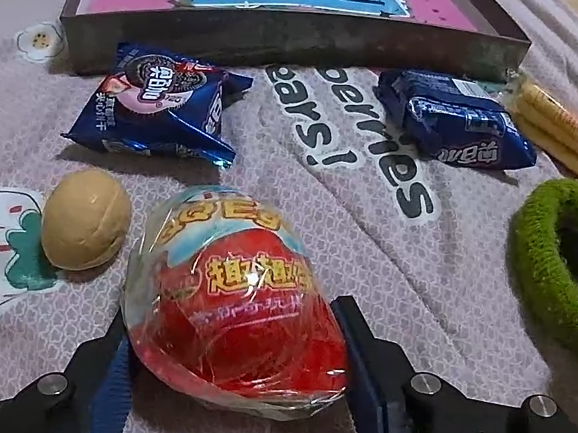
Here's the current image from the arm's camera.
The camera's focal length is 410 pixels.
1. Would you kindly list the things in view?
Red wrapped item, two blue snack packets, tan egg-shaped object, green fuzzy ring, yellowish packaged item, dark-sided tray, printed cloth, gripper.
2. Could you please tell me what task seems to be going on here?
The gripper seems to be picking up or placing a red, plastic-wrapped item on a cloth-covered table.
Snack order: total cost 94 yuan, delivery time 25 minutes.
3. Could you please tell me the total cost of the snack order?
The total cost of the snack order is 94 yuan.
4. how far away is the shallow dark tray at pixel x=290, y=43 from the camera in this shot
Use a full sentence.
From the lens, the shallow dark tray at pixel x=290, y=43 is about 0.214 metres away.
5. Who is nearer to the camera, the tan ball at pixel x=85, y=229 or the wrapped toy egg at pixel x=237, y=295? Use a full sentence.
In the comparison between the tan ball at pixel x=85, y=229 and the wrapped toy egg at pixel x=237, y=295, the closer to the camera is the wrapped toy egg.
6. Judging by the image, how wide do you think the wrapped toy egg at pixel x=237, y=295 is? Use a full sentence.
A grasp on the wrapped toy egg at pixel x=237, y=295 requires a jaw opening of about 0.047 metres.
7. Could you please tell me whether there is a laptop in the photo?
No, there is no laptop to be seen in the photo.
